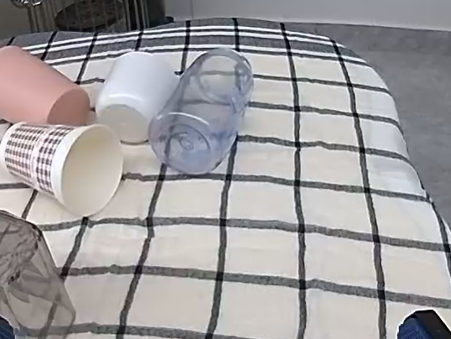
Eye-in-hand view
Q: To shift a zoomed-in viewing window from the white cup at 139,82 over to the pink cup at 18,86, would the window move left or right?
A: left
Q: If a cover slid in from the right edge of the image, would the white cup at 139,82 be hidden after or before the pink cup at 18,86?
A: before
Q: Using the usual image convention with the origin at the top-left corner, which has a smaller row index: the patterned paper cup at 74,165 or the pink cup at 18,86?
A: the pink cup
